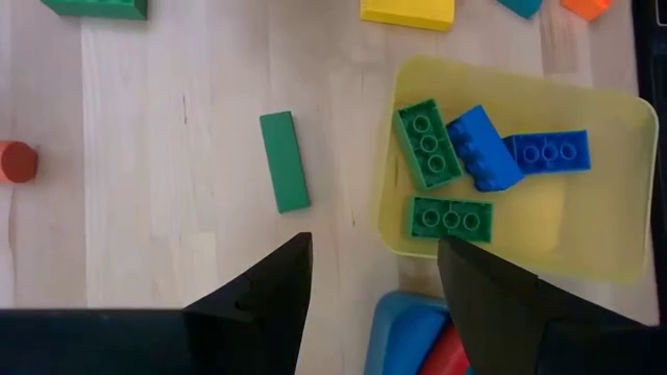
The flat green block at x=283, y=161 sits 25 centimeters from the camera.
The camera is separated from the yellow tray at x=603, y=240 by 26 centimeters.
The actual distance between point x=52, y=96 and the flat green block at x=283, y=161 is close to 18 centimeters.
